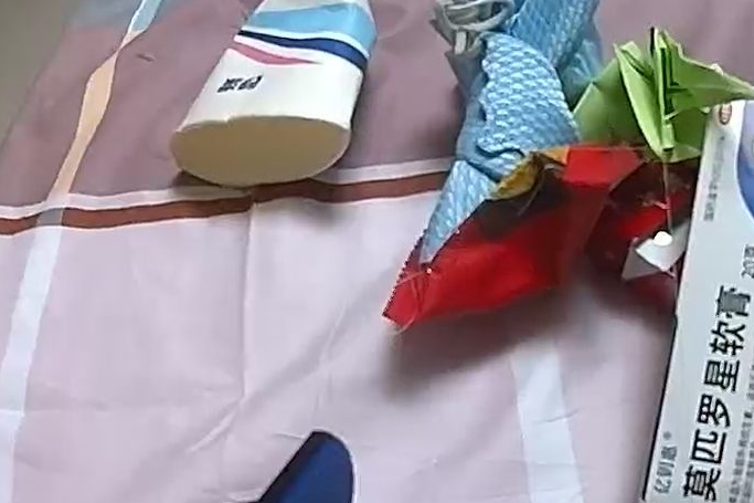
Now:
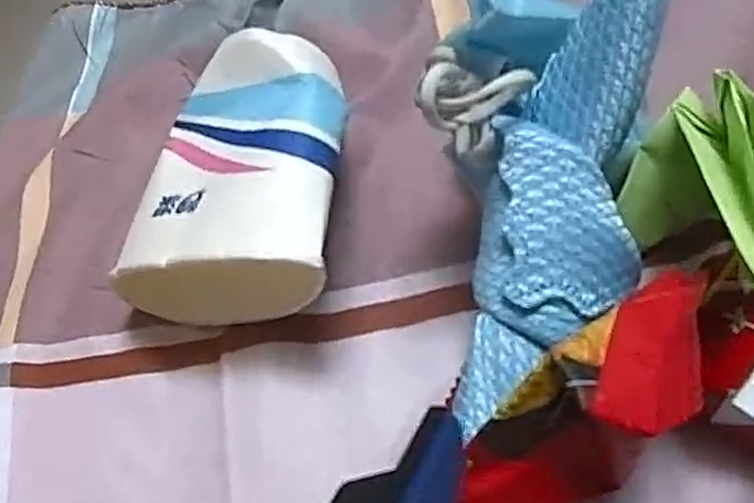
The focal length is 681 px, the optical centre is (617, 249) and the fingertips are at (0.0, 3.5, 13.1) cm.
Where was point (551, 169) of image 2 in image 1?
[518, 65]
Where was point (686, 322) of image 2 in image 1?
[602, 168]
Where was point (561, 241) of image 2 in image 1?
[520, 112]
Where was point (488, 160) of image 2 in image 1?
[475, 61]
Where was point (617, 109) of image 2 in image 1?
[570, 28]
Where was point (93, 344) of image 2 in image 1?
[141, 196]
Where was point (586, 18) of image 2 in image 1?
out of view
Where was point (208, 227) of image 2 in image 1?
[264, 98]
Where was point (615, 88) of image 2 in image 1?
[569, 13]
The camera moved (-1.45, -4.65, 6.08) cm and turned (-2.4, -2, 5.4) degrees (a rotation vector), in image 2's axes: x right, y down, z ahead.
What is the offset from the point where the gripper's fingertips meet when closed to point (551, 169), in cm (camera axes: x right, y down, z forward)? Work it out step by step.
Same point in image 1: (518, 65)
Lens distortion: small
Corrected for the turn = (518, 65) rotated by (2.4, 2, -5.4) degrees = (523, 44)
Shift in y = 44 - 169 = -125 px
Pixels from centre = 44 - 249 = -205 px
Depth = (focal length · move down - pixels from centre · move ahead) / shift = (681 · (-4.65) - (-205) · 6.08) / (-125) = (-3166.65 - (-1246.4)) / (-125) = -1920.25 / (-125) = 15.4 cm
Right of the camera = (x - centre x) · depth / focal length = (551 - 617) · 15.4 / 681 = -1.5 cm
Down from the camera = (y - centre y) · depth / focal length = (169 - 249) · 15.4 / 681 = -1.8 cm
From the fingertips = (right, down, depth) - fingertips = (-1.5, -1.8, 15.4) - (0.0, 3.5, 13.1) = (-1.5, -5.3, 2.3) cm
Between the fingers? no
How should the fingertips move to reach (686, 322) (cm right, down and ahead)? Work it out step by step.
Same point in image 1: (602, 168)
Lens distortion: small
Corrected for the turn = (602, 168) rotated by (2.4, 2, -5.4) degrees = (617, 140)
Shift in y = 140 - 322 = -182 px
Pixels from centre = 140 - 249 = -109 px
Depth = (focal length · move down - pixels from centre · move ahead) / shift = (681 · (-4.65) - (-109) · 6.08) / (-182) = (-3166.65 - (-662.72)) / (-182) = -2503.93 / (-182) = 13.8 cm
Right of the camera = (x - centre x) · depth / focal length = (686 - 617) · 13.8 / 681 = 1.4 cm
Down from the camera = (y - centre y) · depth / focal length = (322 - 249) · 13.8 / 681 = 1.5 cm
From the fingertips = (right, down, depth) - fingertips = (1.4, 1.5, 13.8) - (0.0, 3.5, 13.1) = (1.4, -2.0, 0.7) cm
Between the fingers? maybe
